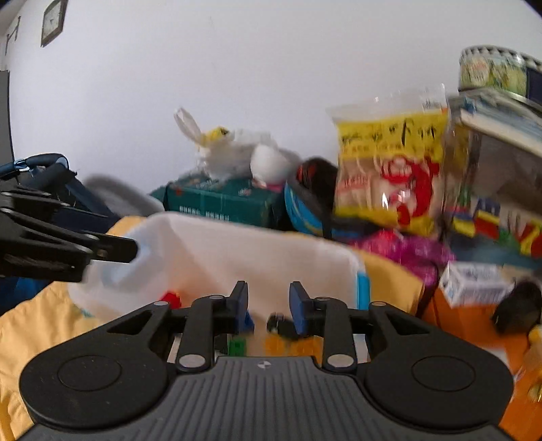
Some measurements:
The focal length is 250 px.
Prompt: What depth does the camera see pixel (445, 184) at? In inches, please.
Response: 13.5 in

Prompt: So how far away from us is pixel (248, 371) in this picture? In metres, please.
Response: 0.052 m

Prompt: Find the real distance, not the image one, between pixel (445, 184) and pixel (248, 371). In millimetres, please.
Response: 433 mm

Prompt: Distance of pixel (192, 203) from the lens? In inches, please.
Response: 20.4 in

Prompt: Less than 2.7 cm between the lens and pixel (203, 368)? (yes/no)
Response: no

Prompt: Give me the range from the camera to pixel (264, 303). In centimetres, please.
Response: 31.3 cm

